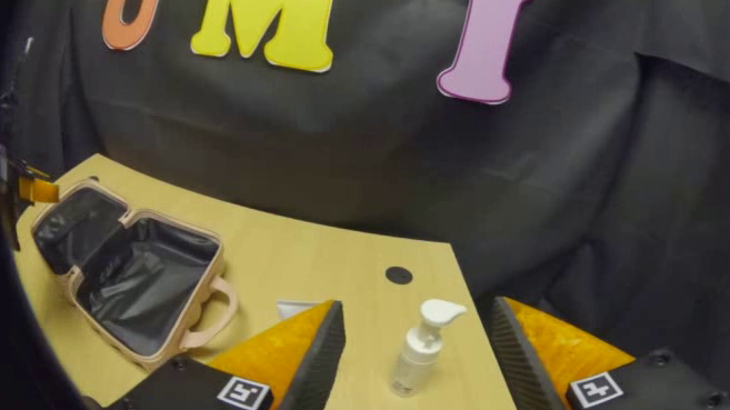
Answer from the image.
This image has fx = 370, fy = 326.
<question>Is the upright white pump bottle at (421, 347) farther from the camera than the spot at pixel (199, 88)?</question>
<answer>No</answer>
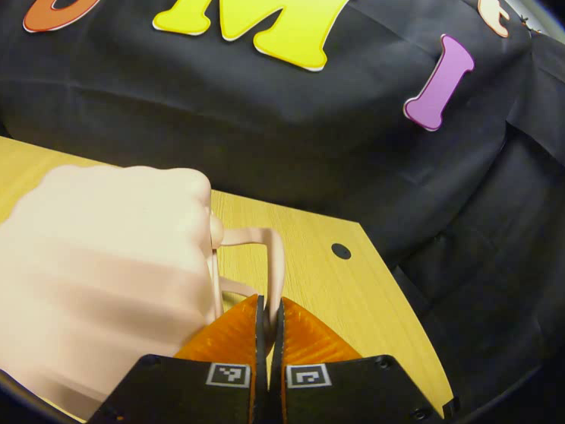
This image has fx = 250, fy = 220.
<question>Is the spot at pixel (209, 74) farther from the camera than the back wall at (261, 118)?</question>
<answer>No</answer>
